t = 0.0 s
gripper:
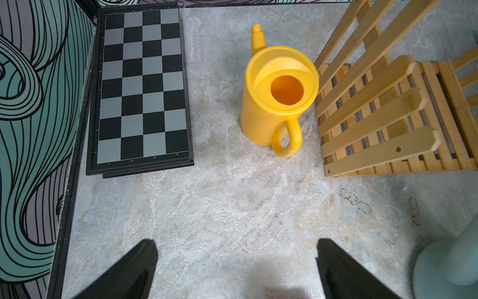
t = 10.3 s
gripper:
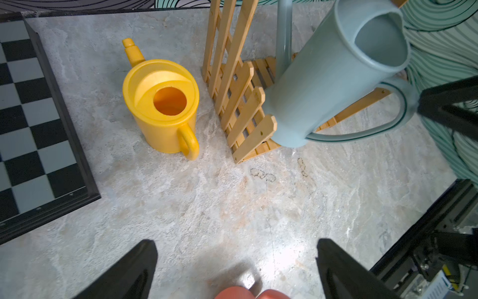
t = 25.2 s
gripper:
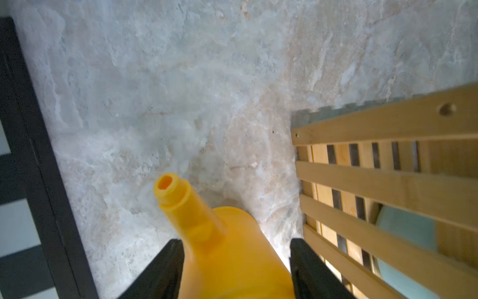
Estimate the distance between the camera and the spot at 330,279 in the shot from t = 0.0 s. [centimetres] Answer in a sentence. The depth is 8.3cm.
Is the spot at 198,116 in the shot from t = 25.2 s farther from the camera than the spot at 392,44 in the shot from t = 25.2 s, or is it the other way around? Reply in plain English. The spot at 392,44 in the shot from t = 25.2 s, I'd say.
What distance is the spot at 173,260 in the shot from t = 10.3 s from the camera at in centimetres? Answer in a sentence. It's 27.6cm away.
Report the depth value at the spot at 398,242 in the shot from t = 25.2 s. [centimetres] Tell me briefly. Depth: 10.3cm.
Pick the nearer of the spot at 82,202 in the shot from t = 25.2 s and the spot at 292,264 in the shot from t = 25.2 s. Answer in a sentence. The spot at 292,264 in the shot from t = 25.2 s is in front.
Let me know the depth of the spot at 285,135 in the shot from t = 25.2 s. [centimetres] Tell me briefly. Approximately 20.7cm.
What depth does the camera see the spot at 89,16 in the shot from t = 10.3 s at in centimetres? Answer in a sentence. The depth is 34.9cm.
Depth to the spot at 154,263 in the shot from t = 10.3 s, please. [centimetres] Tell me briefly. Roughly 9.4cm.
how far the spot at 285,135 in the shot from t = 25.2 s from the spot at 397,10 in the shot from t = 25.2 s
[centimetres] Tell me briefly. Around 23.0cm, point to point.
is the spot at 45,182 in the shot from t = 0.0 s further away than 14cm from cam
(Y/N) Y
